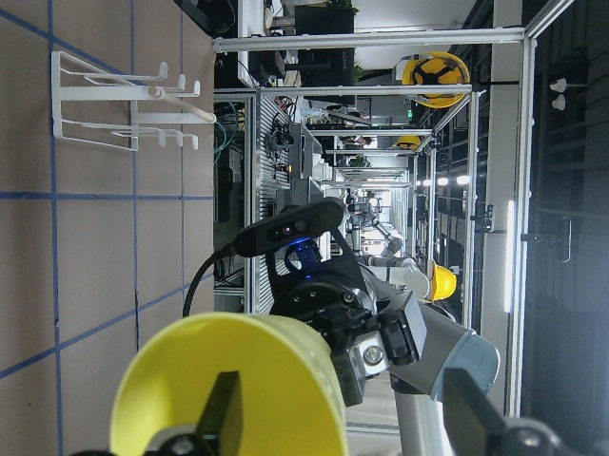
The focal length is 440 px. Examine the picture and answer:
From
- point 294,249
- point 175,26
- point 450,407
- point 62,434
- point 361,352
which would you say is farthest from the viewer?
point 175,26

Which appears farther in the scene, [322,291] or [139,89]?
[139,89]

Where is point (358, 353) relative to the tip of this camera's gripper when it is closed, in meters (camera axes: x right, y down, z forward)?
(0.012, 0.003, 0.054)

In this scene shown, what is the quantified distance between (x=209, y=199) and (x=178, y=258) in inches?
10.79

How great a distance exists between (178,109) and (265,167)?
109.3cm

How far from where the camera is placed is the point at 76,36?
0.725 metres

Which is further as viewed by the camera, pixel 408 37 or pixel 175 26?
pixel 408 37

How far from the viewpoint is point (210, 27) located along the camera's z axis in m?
1.296

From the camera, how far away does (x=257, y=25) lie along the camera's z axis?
6.737ft

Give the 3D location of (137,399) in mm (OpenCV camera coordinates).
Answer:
(-68, 68, 177)

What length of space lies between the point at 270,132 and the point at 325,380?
2.082 metres

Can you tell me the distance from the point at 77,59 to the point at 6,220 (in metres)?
0.300

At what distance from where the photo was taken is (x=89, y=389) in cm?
78.7

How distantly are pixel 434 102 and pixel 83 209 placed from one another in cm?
162.0

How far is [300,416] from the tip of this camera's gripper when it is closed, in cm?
3.6

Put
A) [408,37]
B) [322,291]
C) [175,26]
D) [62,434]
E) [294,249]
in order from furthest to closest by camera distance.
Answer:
[408,37] → [175,26] → [62,434] → [294,249] → [322,291]

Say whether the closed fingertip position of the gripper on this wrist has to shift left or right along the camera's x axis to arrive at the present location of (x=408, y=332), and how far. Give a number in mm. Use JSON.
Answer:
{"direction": "right", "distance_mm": 38}

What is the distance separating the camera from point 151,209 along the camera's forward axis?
0.995 meters

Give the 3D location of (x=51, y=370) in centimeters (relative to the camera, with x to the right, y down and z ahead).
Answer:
(-40.0, 22.0, 69.0)

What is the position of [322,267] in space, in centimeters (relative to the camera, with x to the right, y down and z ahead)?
(1.1, 2.8, 32.2)

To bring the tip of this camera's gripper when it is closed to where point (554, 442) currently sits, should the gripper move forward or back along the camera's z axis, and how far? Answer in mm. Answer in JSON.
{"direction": "back", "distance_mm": 55}

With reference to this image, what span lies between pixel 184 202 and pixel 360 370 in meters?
1.035

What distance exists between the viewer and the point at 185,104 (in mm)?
737

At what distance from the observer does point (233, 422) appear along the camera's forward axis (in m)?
0.135

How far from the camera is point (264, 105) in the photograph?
2.004m

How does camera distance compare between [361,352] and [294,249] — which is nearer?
[361,352]

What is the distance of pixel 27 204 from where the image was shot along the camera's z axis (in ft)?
2.071
